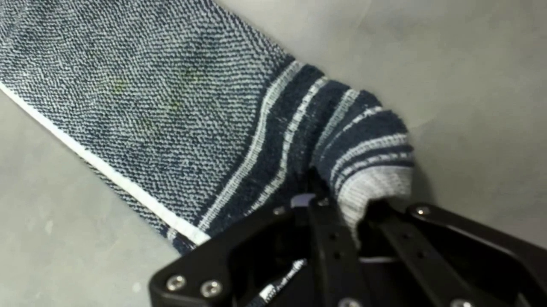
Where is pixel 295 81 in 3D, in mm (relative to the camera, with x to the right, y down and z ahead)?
(13, -43, 183)

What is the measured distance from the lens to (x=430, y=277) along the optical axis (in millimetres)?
78

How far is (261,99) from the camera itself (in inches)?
7.45

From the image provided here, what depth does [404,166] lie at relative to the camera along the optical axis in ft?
0.467

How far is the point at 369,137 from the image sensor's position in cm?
14.7

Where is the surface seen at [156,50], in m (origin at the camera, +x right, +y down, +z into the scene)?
(-0.083, -0.075, 0.222)

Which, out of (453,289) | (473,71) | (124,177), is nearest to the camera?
(453,289)

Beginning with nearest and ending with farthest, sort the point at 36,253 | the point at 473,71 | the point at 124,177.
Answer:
1. the point at 473,71
2. the point at 124,177
3. the point at 36,253

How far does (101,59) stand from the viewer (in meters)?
0.238

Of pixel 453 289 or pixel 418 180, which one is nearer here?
pixel 453 289

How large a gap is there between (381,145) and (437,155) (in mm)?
47

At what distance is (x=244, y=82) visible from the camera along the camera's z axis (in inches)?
7.71

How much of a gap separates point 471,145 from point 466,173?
0.015 metres

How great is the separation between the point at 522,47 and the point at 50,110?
1.046ft

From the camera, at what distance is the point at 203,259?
93 millimetres

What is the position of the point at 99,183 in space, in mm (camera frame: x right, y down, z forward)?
(-130, 21, 236)

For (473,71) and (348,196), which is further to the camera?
(473,71)

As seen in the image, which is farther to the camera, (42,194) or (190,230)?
(42,194)

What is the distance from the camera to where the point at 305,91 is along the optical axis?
0.177 meters

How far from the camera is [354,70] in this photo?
18.6 cm

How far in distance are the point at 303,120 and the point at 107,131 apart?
15.0 cm

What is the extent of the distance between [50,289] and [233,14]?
0.806 ft

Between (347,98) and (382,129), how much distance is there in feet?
0.101
